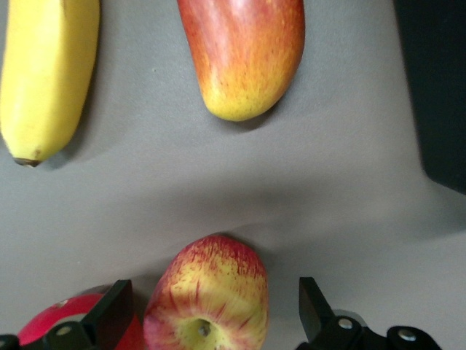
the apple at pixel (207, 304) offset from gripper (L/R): 3 millimetres left
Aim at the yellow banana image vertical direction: up
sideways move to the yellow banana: 83 millimetres left
